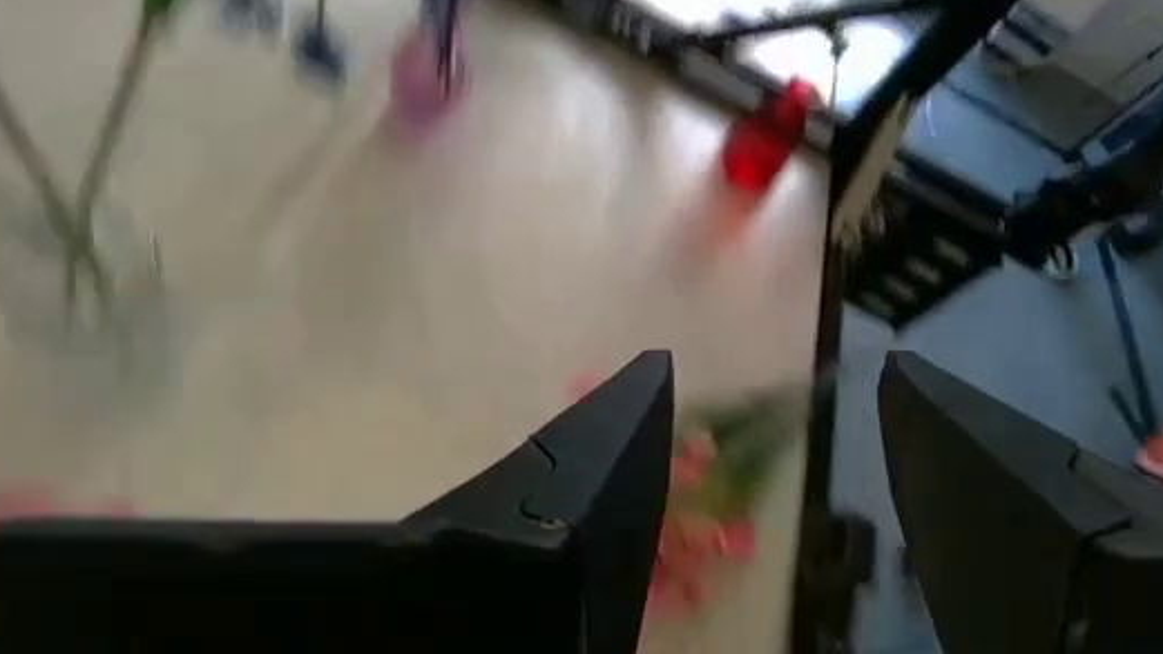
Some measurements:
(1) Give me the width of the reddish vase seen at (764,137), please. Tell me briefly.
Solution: Close to 5.4 centimetres.
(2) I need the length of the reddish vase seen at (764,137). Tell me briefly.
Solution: Somewhere around 11.4 centimetres.
